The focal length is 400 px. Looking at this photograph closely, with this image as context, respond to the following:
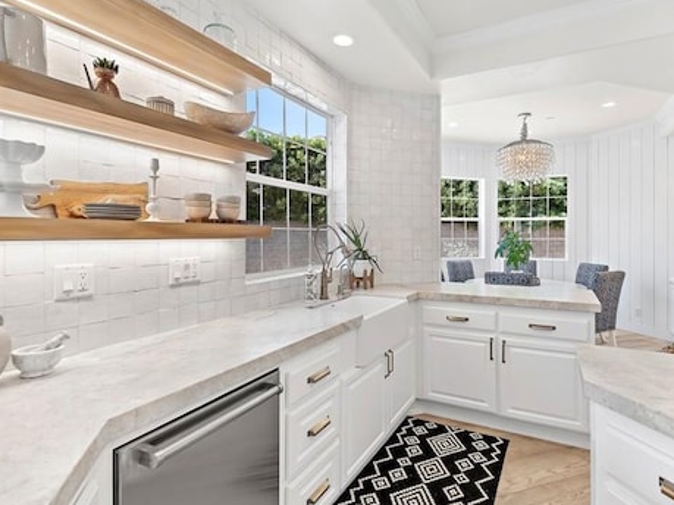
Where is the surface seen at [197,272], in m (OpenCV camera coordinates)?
(-0.63, 0.09, 1.94)

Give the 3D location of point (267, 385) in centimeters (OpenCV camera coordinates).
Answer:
(-23, 46, 146)

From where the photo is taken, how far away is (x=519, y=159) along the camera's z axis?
447 centimetres

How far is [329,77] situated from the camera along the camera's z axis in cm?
298

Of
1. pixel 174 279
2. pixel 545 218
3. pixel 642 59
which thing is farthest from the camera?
pixel 545 218

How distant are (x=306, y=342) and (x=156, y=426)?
0.65m

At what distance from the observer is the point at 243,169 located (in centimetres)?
219

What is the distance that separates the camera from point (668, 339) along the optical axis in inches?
178

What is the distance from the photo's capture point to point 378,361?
91.3 inches

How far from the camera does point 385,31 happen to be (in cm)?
238

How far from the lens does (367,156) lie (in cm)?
333

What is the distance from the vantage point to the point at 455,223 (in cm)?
637

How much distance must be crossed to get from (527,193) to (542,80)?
3532 mm

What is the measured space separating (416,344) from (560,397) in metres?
0.96

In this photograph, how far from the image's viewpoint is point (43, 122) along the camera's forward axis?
1.37m

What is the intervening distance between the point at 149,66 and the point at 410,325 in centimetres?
210

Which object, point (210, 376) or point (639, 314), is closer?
point (210, 376)

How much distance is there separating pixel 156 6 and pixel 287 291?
62.2 inches

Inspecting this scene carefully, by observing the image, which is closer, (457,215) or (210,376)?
(210,376)

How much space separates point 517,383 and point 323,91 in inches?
94.7

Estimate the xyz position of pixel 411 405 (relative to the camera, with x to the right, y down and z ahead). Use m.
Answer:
(0.55, 1.11, 2.92)

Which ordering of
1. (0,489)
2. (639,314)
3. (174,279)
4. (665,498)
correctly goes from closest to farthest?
(0,489), (665,498), (174,279), (639,314)

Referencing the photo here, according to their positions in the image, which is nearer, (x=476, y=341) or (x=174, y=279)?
(x=174, y=279)
